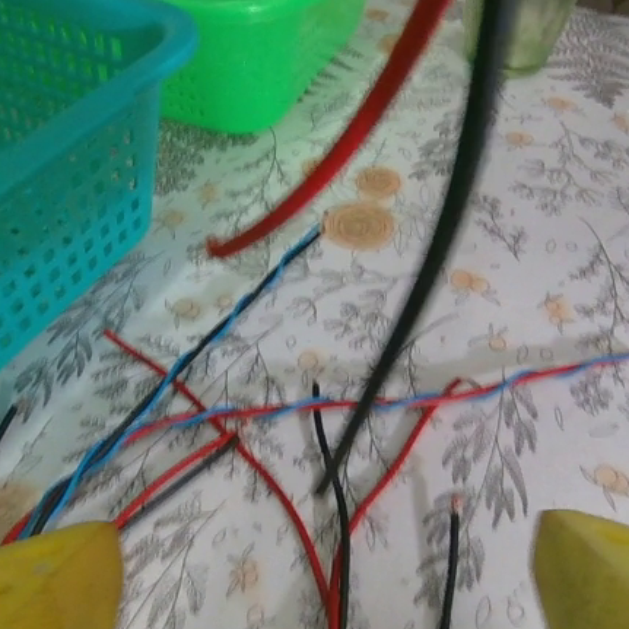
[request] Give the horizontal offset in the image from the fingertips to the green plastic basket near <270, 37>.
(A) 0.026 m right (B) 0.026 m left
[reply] B
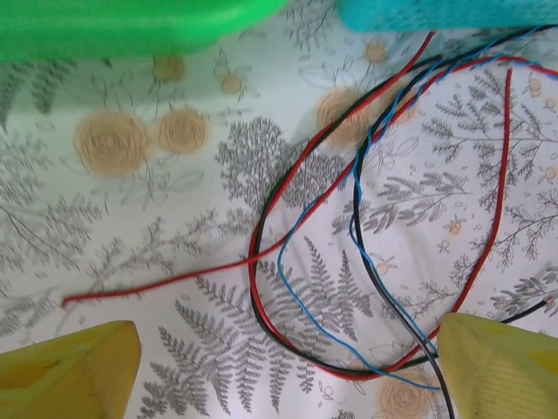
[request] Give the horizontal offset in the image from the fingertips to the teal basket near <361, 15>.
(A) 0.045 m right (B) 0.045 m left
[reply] A
